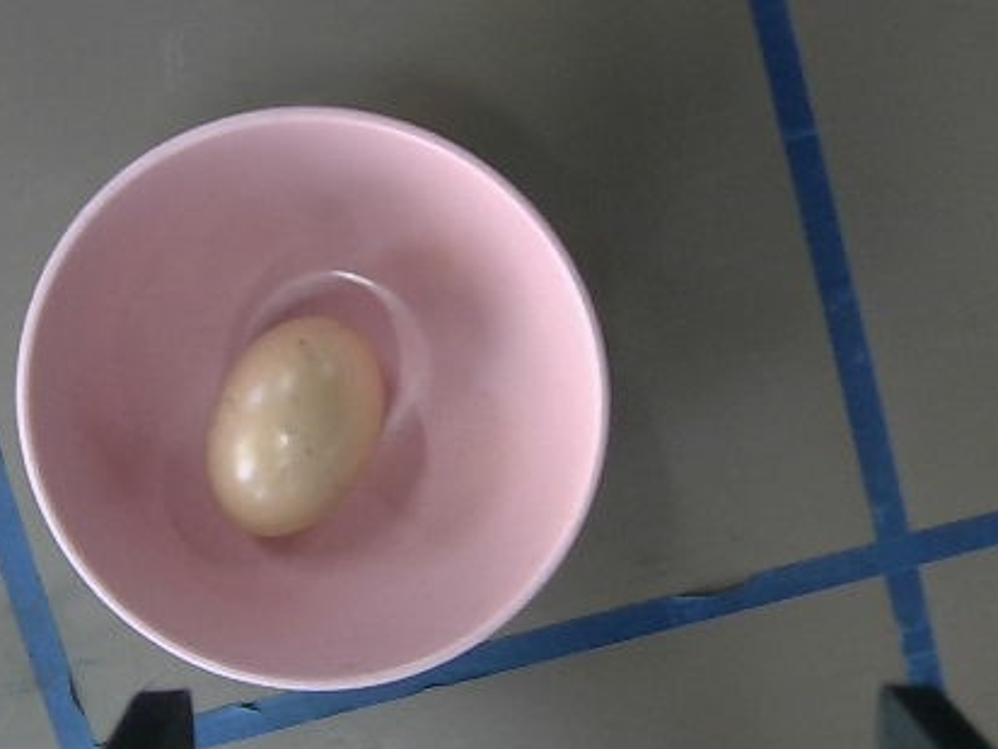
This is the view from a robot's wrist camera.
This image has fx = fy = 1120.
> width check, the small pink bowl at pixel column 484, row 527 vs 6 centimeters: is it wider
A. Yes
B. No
A
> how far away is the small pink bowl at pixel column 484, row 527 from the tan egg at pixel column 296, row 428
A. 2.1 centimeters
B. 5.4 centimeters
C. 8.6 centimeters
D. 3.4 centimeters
B
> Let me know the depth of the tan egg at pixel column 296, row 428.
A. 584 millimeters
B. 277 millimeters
B
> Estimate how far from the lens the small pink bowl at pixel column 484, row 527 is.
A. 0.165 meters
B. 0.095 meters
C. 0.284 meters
C
